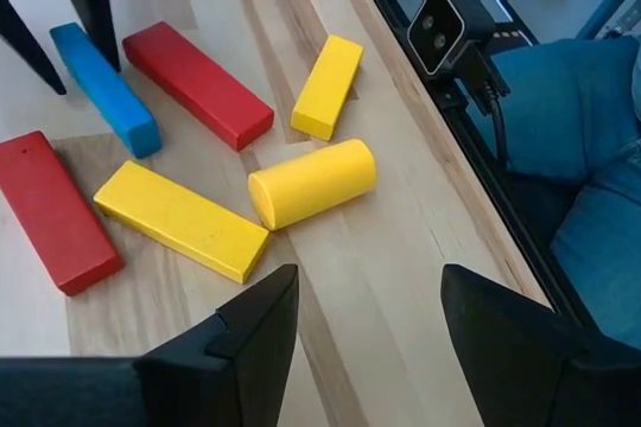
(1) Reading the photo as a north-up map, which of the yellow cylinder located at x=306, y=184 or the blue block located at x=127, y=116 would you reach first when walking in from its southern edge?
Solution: the yellow cylinder
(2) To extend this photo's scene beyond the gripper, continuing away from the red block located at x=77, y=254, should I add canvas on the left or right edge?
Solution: right
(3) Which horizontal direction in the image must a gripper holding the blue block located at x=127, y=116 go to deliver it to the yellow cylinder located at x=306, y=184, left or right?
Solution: right
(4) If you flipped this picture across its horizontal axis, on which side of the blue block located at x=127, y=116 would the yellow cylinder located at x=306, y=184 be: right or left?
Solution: right
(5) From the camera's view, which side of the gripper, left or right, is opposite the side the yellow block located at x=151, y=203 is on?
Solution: right
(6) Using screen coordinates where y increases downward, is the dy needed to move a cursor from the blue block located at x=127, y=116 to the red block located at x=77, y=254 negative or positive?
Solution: positive
